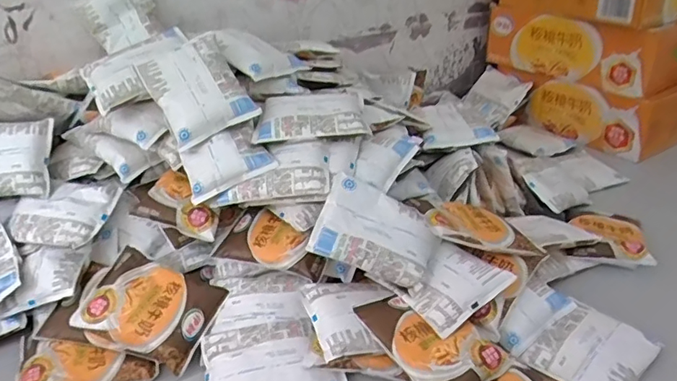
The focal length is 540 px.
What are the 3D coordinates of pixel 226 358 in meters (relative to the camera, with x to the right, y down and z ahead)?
(-0.106, 0.158, 0.507)

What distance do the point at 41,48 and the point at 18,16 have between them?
0.044 metres

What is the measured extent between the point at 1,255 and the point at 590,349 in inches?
23.84

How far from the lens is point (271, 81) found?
657mm

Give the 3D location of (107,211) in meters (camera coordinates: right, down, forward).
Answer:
(-0.260, 0.023, 0.606)

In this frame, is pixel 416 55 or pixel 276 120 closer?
pixel 276 120

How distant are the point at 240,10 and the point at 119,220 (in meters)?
0.371

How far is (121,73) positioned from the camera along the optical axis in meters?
0.605

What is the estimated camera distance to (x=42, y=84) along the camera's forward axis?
0.638m

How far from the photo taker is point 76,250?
1.901ft

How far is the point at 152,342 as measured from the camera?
0.526m

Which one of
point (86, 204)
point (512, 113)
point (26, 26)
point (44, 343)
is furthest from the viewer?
point (512, 113)

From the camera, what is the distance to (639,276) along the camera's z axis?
2.095 ft

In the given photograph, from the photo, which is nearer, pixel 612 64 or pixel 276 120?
pixel 276 120

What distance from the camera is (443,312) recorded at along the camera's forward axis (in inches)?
19.68

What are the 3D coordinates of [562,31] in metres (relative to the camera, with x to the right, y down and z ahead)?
(0.370, -0.263, 0.889)

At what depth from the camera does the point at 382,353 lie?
487mm

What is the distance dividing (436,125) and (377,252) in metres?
0.263

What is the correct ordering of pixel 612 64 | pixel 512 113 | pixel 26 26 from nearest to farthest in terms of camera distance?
pixel 26 26
pixel 612 64
pixel 512 113

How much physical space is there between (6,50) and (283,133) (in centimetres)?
38.8

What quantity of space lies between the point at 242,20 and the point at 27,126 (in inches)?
13.40

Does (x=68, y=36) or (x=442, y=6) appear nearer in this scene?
(x=68, y=36)

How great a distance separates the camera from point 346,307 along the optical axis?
0.512 m
